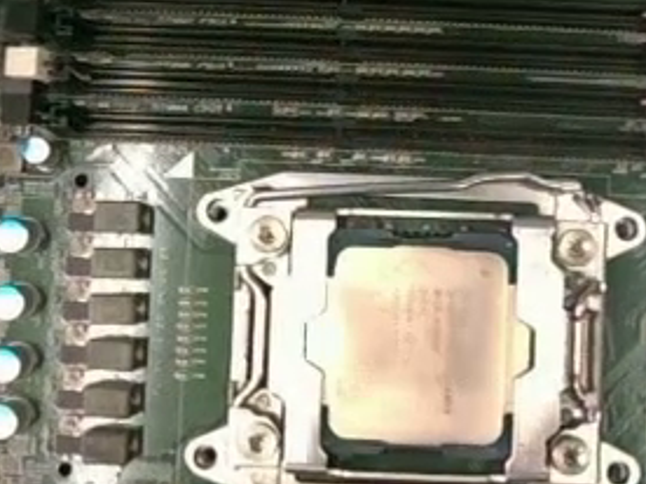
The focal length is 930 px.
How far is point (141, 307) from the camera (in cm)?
21.1
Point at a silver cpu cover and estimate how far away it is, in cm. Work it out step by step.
Location: (415, 333)
Edges: (236, 337), (601, 347)
Apparent size = √((601 − 236)² + (347 − 337)²) = 365 px
Actual size ≈ 8.1 cm
Distance = focal length × actual size / apparent size = 930 × 8.1 / 365 = 20.6 cm
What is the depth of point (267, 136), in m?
0.21
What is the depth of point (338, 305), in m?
0.21
